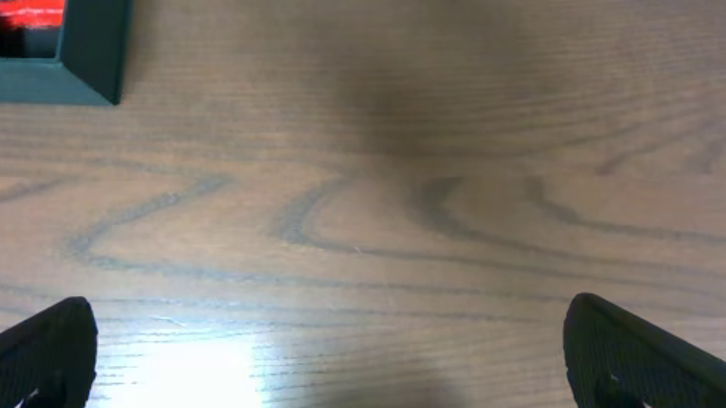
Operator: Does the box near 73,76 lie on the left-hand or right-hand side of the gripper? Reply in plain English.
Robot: The side of the gripper that the box near 73,76 is on is the left.
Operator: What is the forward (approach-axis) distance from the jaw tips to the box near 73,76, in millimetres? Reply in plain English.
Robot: Along the tool axis, the box near 73,76 sits beyond the tool tip by 191 mm.
